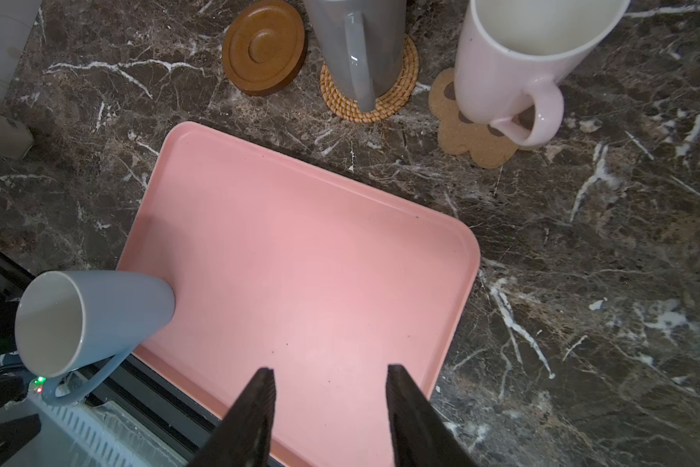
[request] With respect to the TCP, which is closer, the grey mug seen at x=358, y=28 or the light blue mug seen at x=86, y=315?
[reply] the grey mug
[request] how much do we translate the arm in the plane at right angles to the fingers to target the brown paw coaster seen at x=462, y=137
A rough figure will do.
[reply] 13 cm right, 5 cm up
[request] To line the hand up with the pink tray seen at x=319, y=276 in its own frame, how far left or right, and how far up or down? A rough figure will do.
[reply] 1 cm left, 8 cm down
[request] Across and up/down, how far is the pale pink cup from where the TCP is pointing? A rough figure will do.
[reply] 11 cm right, 10 cm up
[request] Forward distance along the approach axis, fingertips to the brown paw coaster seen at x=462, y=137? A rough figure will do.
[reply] 20 cm
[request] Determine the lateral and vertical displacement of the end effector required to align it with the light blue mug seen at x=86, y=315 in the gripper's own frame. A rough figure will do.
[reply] 20 cm left, 7 cm down
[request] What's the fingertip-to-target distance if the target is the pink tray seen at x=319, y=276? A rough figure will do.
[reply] 18 cm
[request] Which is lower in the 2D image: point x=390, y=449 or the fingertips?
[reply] point x=390, y=449
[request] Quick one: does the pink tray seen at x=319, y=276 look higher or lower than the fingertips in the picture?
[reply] higher
